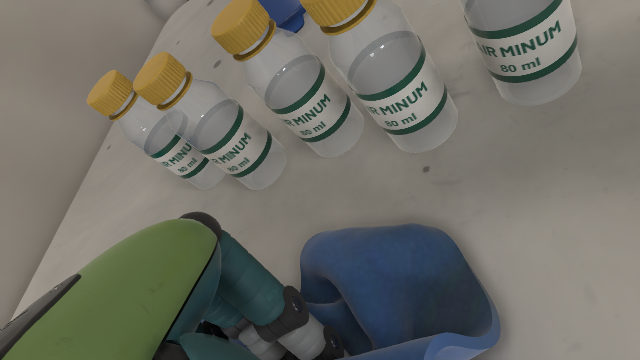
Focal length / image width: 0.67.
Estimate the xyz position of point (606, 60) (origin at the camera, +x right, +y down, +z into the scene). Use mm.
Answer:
(131, -55, 198)

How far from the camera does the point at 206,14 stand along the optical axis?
547mm

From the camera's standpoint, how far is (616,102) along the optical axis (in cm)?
18.5

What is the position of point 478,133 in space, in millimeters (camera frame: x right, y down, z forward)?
(79, -23, 217)

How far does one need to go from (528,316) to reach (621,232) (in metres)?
0.045

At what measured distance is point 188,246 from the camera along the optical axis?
117 mm

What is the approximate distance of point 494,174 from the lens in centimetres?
20.0

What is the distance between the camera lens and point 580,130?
0.187 metres

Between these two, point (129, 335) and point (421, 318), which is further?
point (421, 318)

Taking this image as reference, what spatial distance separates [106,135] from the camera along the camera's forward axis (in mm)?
569

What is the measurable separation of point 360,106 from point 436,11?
0.082m

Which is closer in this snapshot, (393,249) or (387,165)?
(393,249)

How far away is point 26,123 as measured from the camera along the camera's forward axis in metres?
0.492

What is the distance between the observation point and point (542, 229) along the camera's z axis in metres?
0.175

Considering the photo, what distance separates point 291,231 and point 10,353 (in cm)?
18.3

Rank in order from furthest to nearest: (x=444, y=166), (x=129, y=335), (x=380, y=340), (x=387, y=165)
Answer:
(x=387, y=165), (x=444, y=166), (x=380, y=340), (x=129, y=335)

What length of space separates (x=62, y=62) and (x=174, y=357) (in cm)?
56.4

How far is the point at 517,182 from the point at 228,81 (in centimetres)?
29.5

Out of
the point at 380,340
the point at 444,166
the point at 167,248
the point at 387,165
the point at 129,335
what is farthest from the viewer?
the point at 387,165

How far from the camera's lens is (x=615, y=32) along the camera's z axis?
0.202 meters

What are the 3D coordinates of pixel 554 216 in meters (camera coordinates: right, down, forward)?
(0.095, 0.015, 0.175)

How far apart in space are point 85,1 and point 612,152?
0.634 meters

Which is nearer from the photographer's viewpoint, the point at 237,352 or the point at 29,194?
the point at 237,352
